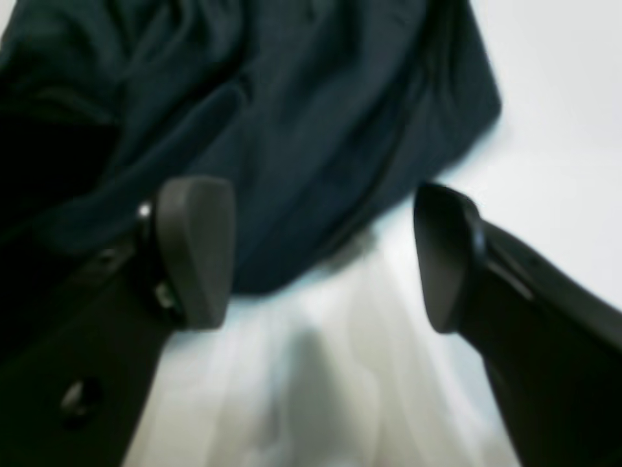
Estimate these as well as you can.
The surface at column 508, row 165 sits 5.3 inches from the camera.
The surface at column 588, row 176 appears at a camera distance of 4.9 inches.
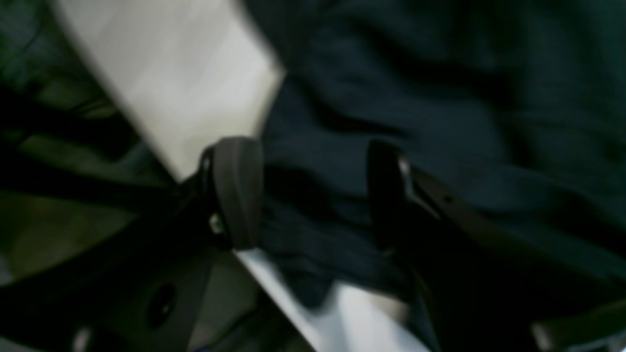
The surface at column 450, row 209 sits 2.7 inches from the camera.
The surface at column 520, row 21 appears at a camera distance of 6.8 inches.
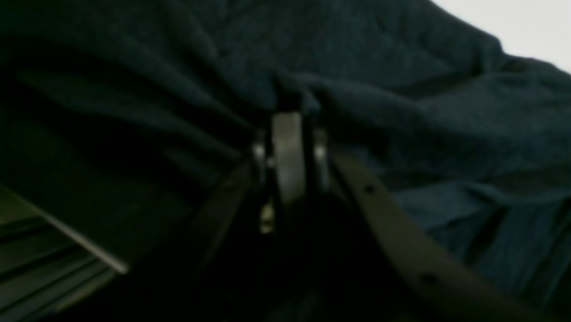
The surface at column 422, row 166 sits 4.9 inches from the camera.
The surface at column 423, row 240 appears at a camera distance of 2.6 inches.
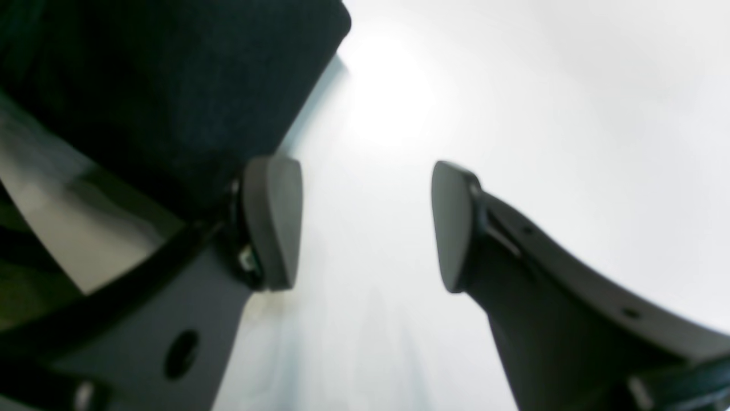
The surface at column 279, row 304 sits 6.1 inches from the camera.
The surface at column 474, row 94 appears at a camera distance of 7.5 inches.
